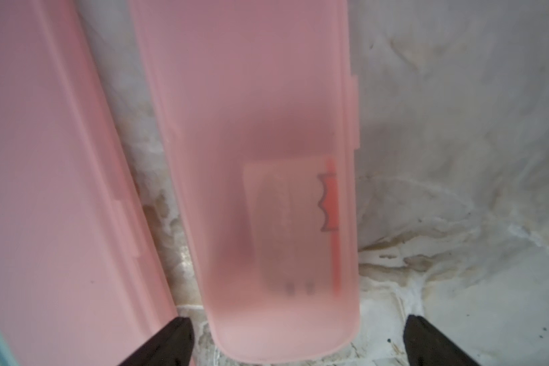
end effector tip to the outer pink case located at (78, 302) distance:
122 millimetres
